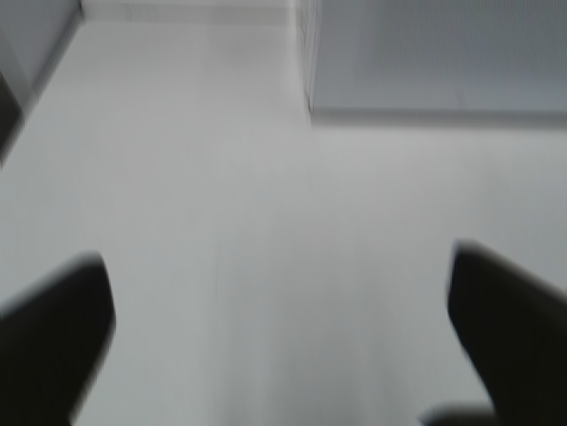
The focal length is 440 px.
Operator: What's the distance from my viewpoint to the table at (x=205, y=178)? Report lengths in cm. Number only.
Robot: 46.4
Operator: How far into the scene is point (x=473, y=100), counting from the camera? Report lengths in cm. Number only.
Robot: 50.6
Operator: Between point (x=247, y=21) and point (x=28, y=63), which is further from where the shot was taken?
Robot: point (x=247, y=21)
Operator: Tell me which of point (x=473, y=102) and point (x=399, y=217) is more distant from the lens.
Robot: point (x=473, y=102)
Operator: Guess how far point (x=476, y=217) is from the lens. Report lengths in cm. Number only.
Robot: 43.3
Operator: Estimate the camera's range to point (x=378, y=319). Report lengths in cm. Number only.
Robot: 36.0
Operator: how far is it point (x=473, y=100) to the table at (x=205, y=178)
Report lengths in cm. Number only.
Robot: 31.8
